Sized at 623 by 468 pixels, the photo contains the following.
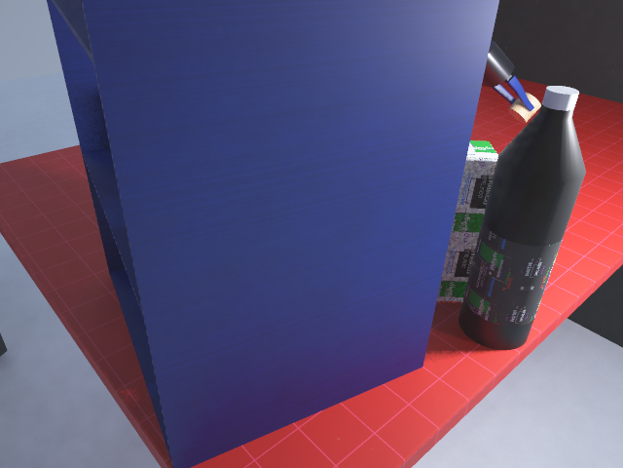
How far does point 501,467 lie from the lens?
4.506ft

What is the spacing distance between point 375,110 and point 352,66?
41 mm

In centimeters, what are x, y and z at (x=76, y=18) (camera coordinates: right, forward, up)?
(-17.4, 37.1, 16.0)

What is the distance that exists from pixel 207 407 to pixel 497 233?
354mm

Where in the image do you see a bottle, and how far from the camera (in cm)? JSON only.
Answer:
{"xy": [524, 224], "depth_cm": 53.1}

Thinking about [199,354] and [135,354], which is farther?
[135,354]

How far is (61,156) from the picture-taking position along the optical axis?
1074mm

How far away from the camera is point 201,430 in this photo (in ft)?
1.51

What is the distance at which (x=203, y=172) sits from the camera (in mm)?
335

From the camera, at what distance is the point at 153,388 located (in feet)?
1.81

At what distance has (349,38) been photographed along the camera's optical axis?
33.9 cm

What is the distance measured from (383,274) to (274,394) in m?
0.16

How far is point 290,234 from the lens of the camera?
1.304ft

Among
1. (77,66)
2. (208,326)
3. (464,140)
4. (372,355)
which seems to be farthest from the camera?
(77,66)

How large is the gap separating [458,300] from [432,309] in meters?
0.17

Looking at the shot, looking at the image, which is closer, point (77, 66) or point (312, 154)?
point (312, 154)

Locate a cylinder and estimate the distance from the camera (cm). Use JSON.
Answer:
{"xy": [522, 110], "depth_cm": 102.0}

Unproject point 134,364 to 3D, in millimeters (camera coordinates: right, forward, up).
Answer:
(-207, 586, -152)

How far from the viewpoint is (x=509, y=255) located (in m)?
0.56
